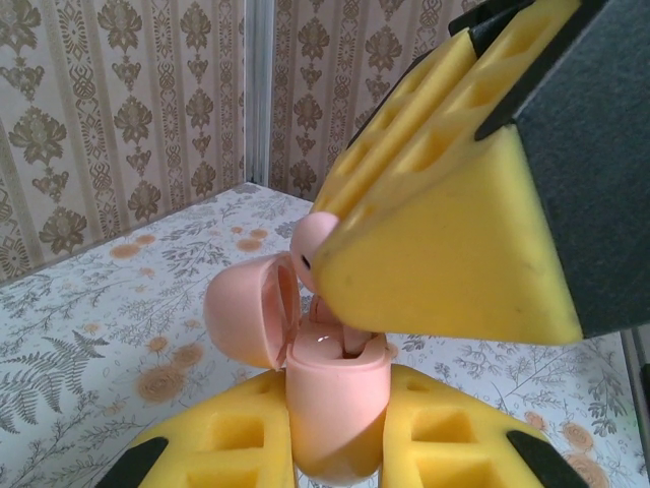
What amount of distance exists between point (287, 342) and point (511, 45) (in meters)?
0.068

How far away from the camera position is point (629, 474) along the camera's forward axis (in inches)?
13.96

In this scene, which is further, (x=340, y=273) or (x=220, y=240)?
(x=220, y=240)

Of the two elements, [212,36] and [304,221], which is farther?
[212,36]

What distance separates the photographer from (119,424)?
1.130 feet

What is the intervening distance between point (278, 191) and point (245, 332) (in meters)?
0.783

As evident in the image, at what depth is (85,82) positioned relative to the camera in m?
0.536

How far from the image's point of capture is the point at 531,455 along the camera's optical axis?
0.182ft

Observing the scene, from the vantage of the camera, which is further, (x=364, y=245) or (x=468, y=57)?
(x=468, y=57)

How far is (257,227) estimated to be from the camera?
688mm

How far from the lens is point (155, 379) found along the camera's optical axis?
0.390 m

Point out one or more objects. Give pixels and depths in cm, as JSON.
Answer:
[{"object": "round pink case", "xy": [335, 408], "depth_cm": 6.6}]

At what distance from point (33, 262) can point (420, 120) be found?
25.03 inches

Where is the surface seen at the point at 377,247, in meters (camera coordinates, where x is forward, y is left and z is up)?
(0.060, -0.007, 0.000)

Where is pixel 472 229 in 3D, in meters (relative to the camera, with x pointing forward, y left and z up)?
(0.053, -0.019, 0.002)

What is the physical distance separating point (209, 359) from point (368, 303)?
15.54 inches

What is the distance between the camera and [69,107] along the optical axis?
528 mm

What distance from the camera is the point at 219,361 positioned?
42.0cm
